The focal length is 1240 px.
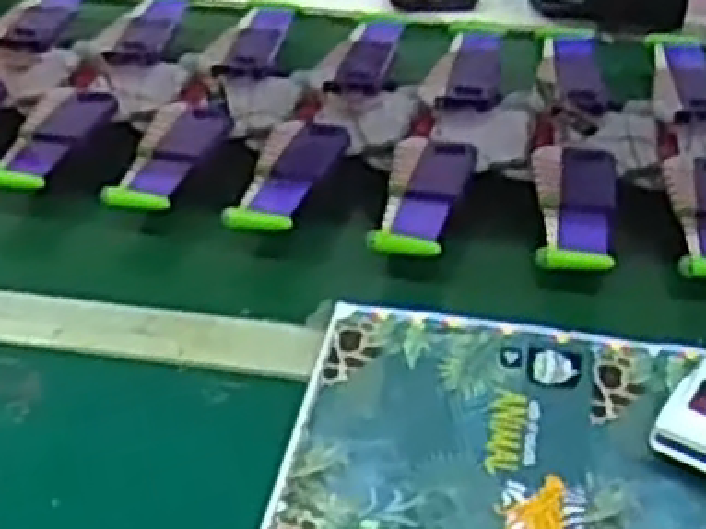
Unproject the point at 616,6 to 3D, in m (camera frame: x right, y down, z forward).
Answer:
(0.218, -0.213, 1.024)

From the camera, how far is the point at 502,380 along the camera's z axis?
0.663 meters

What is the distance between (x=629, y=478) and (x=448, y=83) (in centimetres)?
37.3

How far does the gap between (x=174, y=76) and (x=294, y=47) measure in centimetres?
9.7

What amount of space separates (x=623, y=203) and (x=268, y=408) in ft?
0.941

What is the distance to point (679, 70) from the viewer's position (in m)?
0.918

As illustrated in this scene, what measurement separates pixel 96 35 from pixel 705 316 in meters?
0.493

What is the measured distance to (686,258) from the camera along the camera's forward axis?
28.07 inches

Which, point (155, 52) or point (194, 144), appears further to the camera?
point (155, 52)

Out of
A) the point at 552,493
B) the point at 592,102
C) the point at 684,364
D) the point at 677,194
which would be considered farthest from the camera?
the point at 592,102

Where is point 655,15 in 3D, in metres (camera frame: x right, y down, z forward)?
(0.251, -0.206, 1.028)

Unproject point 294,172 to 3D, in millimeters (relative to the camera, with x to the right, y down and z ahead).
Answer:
(-37, -58, 783)

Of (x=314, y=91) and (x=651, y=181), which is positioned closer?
(x=651, y=181)

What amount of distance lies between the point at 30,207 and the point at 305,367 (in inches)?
10.10

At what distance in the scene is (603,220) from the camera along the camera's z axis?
75.4cm

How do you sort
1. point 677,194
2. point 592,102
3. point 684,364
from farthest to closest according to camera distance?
point 592,102 → point 677,194 → point 684,364

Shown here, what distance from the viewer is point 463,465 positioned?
61.5 cm

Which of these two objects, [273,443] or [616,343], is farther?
[616,343]

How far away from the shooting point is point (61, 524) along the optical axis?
578 millimetres

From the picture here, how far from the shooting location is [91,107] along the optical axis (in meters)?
0.850

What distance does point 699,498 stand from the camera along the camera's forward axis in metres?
0.597

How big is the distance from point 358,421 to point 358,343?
0.059m

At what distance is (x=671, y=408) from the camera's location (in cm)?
60.7
